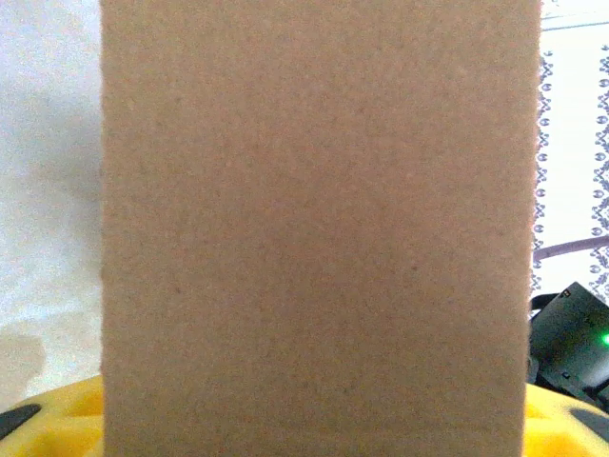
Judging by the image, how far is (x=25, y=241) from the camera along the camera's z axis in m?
0.088

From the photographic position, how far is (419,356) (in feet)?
0.159

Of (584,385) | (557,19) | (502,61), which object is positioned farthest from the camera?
(557,19)

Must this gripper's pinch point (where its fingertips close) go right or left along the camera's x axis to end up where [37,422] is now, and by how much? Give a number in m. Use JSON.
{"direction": "left", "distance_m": 0.042}

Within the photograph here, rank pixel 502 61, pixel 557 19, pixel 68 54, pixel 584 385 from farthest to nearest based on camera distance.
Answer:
pixel 557 19 → pixel 584 385 → pixel 68 54 → pixel 502 61

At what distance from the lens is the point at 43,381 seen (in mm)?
94

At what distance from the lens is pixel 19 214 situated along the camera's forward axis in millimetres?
86

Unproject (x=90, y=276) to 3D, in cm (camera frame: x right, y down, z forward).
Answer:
(-5.8, 1.3, 10.5)

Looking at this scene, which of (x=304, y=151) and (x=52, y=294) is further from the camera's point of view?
(x=52, y=294)

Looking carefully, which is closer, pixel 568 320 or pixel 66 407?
pixel 66 407

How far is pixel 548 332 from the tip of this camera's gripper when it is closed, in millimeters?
234

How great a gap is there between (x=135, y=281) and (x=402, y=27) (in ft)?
0.155

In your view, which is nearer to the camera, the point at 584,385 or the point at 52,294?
the point at 52,294

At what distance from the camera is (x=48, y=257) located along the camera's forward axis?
9.3 centimetres

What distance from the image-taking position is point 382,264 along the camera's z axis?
48 millimetres

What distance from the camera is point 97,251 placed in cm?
10.6

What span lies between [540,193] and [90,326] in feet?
2.272

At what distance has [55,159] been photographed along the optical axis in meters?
0.093

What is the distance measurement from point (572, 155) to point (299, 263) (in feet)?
2.373

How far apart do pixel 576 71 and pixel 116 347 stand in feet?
2.600

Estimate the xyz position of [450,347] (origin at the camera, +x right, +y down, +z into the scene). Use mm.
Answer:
(20, 15, 48)

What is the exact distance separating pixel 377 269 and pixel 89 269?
0.089 m

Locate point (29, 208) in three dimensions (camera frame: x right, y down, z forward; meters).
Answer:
(-0.064, -0.006, 0.088)

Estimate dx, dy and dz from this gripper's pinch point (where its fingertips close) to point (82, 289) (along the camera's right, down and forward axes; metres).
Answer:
(-0.060, -0.018, 0.009)

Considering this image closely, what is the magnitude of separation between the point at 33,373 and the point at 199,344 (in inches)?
2.77

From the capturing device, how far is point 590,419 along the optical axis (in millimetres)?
60

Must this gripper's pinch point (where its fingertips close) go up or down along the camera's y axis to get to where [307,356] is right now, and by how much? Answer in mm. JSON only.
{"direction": "up", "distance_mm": 18}
